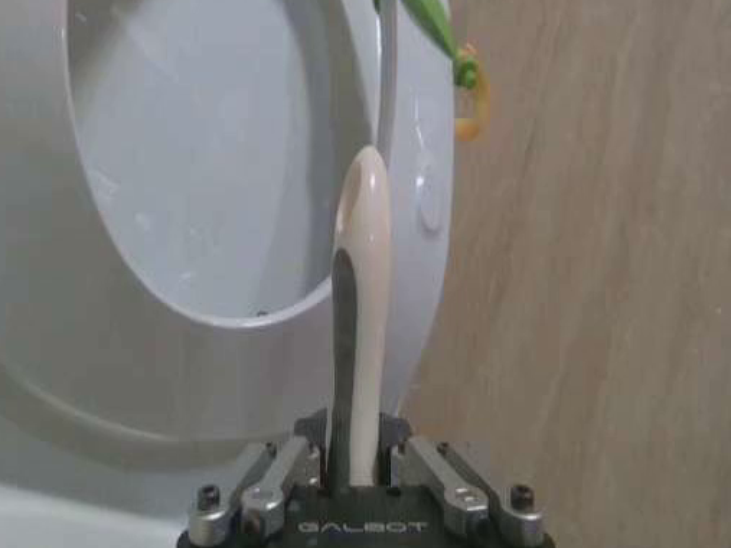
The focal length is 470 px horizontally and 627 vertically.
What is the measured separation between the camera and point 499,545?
0.119m

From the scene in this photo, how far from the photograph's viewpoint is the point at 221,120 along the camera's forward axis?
1.152ft

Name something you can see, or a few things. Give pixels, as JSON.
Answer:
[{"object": "handle", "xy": [359, 296]}]

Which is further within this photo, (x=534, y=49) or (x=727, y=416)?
(x=534, y=49)

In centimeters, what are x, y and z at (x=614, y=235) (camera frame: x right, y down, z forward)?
(32.0, -3.7, 62.8)

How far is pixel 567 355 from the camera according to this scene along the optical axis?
24.28 inches

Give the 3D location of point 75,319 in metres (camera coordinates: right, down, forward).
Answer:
(-0.147, 0.017, 0.228)

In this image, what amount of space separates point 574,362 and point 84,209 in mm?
571

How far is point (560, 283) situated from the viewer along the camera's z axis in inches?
25.69

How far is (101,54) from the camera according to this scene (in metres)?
0.296

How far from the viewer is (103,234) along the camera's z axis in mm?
216

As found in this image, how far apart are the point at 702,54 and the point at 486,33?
1.177ft

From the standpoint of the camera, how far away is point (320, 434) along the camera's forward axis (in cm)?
17.1

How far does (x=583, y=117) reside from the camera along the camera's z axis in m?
0.712

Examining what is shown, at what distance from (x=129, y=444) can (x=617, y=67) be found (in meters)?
0.727

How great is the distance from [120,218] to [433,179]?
0.744 ft

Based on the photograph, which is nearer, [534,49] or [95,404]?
[95,404]

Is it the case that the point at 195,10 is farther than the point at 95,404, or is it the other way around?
the point at 195,10
